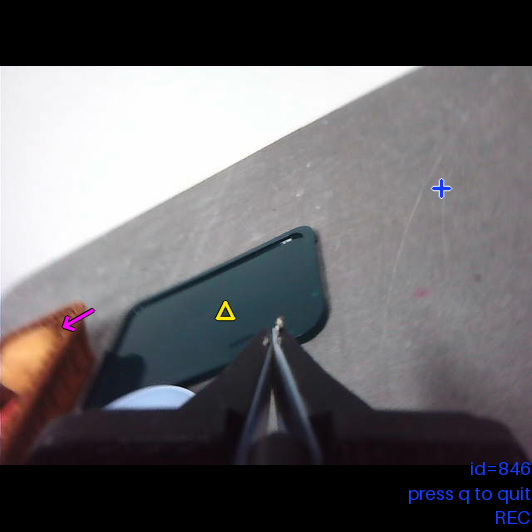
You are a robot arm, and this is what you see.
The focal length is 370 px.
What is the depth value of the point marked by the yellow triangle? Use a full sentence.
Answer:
The point marked by the yellow triangle has a depth from the camera of 0.368 metres.
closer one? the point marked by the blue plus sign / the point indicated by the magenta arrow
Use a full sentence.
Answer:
Between the point indicated by the magenta arrow and the point marked by the blue plus sign, the nearer to the camera turns out to be the point marked by the blue plus sign.
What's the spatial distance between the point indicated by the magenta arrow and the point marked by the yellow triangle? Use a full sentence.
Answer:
The vector from the point indicated by the magenta arrow to the point marked by the yellow triangle has a length of 0.197 metres.
